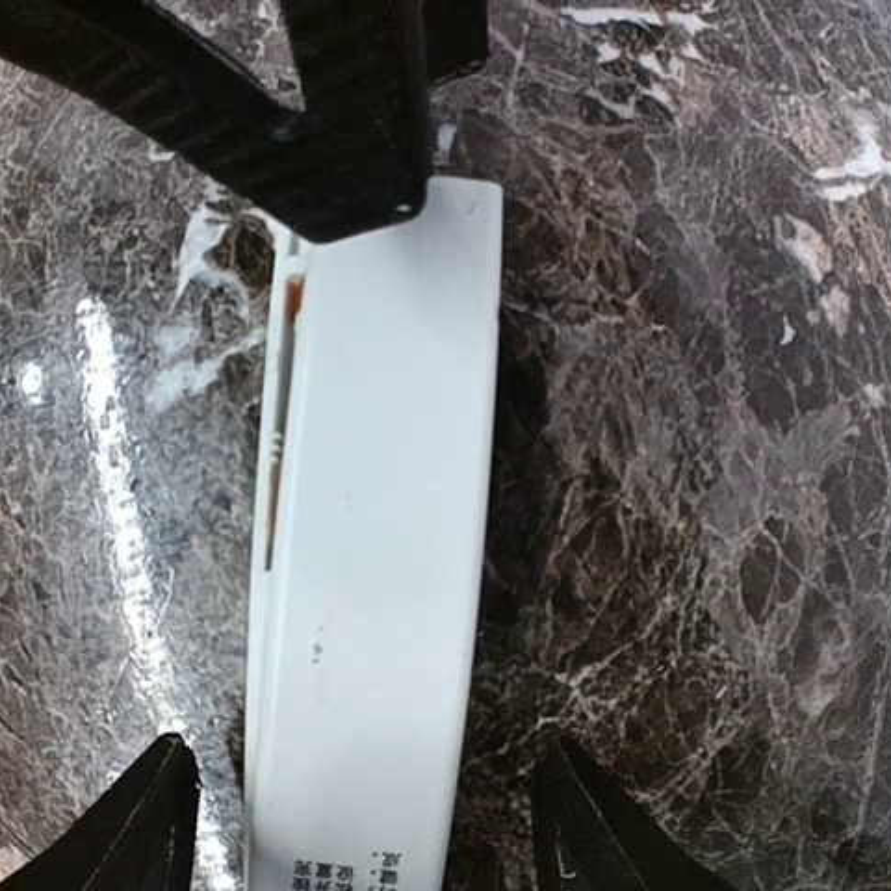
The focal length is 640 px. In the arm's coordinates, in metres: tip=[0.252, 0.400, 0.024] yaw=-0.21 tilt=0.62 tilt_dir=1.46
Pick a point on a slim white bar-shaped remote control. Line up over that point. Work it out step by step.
Slim white bar-shaped remote control: at (374, 559)
Going straight down, the gripper lands at: (367, 769)
Offset right in the image: about 0.003 m
Offset up in the image: about 0.034 m
Image right, in the arm's axes = (cos(yaw), sin(yaw)) = (cos(-0.21), sin(-0.21)) = (0.978, -0.208)
Image up, in the arm's axes = (-sin(yaw), cos(yaw)) = (0.208, 0.978)
Move = offset right * image right + offset up * image up = 0.003 * (0.978, -0.208) + 0.034 * (0.208, 0.978) = (0.010, 0.033) m
Target = tip + move = (0.252, 0.400) + (0.010, 0.033) = (0.262, 0.433) m
Length of the move = sqrt(0.010^2 + 0.033^2) = 0.034 m
Lined up before moving (within 0.02 m)? 0.034 >= 0.02, so no
